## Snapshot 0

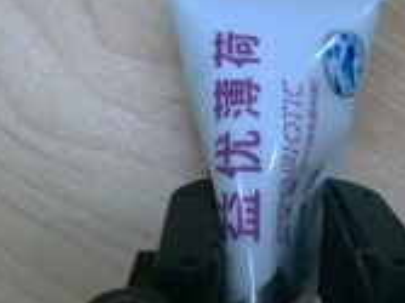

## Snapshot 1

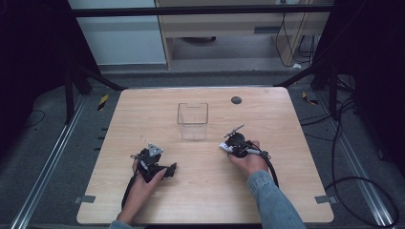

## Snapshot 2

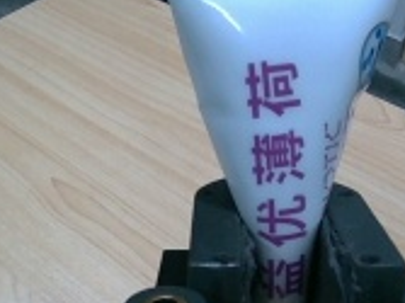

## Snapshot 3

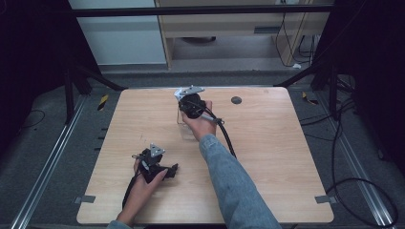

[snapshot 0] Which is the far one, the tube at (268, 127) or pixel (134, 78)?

pixel (134, 78)

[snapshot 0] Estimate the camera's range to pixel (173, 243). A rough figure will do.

approximately 8 centimetres

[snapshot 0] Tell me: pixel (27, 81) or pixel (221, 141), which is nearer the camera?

pixel (221, 141)

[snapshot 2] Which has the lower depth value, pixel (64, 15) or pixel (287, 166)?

pixel (287, 166)

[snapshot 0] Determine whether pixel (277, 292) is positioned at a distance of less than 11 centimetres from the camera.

yes

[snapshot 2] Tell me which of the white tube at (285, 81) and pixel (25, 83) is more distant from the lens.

pixel (25, 83)

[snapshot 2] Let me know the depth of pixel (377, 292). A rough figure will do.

approximately 7 centimetres

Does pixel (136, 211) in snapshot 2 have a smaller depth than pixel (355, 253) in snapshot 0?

no

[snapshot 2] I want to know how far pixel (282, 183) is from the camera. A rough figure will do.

approximately 8 centimetres

